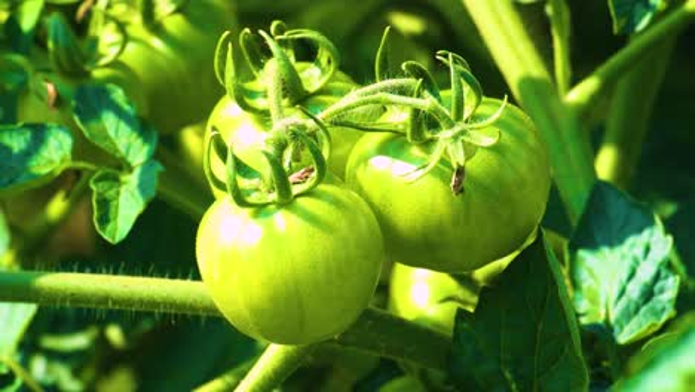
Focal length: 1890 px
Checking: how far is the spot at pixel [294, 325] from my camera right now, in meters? 0.523 m
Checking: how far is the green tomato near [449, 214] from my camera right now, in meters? 0.533 m
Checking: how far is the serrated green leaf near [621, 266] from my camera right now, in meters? 0.616 m
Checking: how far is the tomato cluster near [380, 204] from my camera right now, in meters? 0.537 m
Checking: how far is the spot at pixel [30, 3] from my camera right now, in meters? 0.695 m
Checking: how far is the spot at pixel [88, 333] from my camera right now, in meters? 0.830 m
